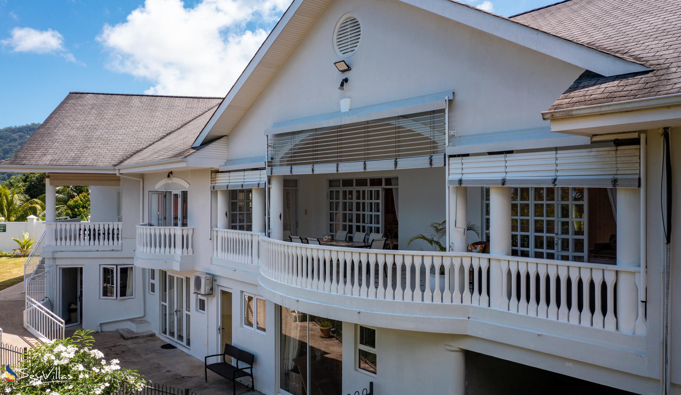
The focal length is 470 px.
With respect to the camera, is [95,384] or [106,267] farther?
[106,267]

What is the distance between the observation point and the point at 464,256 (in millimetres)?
7703

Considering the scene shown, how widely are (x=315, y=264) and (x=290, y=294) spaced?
110 centimetres

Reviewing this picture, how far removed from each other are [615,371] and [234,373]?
903 cm

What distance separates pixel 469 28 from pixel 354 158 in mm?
3531

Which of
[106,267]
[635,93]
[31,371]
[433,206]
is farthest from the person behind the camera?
[106,267]

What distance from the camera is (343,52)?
413 inches

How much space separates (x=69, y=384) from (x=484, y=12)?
8.38 m

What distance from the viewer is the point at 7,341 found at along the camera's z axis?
1344 centimetres

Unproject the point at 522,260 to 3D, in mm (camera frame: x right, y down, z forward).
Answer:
(2701, 929, 6969)

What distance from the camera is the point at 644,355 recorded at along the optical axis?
5824 mm

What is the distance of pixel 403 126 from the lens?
355 inches

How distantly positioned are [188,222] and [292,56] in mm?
7017

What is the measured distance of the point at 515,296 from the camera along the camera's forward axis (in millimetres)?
7133

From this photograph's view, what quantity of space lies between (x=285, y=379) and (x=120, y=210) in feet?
42.9

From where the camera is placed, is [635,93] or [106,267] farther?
[106,267]

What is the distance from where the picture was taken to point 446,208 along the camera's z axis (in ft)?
27.0

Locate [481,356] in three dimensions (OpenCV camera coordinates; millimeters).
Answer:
(2611, 2943, 8734)

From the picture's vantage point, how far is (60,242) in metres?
17.8

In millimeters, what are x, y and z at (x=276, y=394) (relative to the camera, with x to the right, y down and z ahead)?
(-1670, 5146, 12289)

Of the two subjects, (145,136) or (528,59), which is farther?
(145,136)

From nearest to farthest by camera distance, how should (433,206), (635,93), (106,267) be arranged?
(635,93) < (433,206) < (106,267)

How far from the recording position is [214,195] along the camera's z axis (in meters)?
14.7
